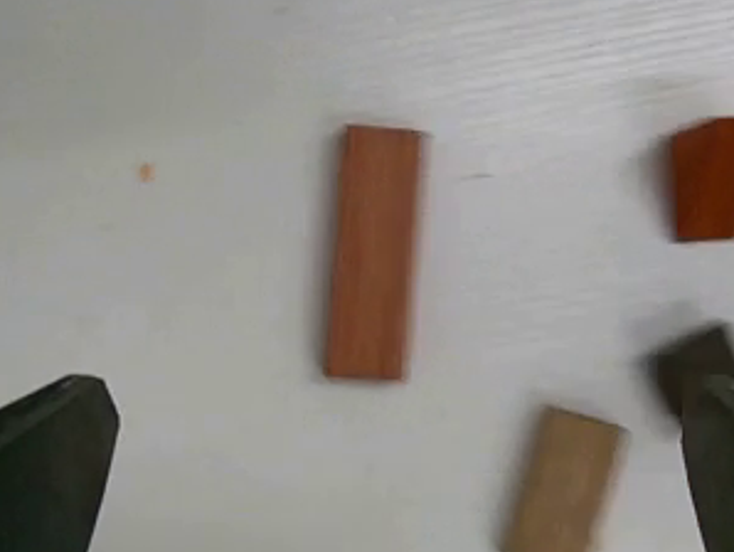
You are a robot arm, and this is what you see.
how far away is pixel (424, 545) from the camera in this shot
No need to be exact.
35 cm
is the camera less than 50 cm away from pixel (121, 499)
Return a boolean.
true
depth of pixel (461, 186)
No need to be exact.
35 cm
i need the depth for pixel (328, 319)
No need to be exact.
34 cm
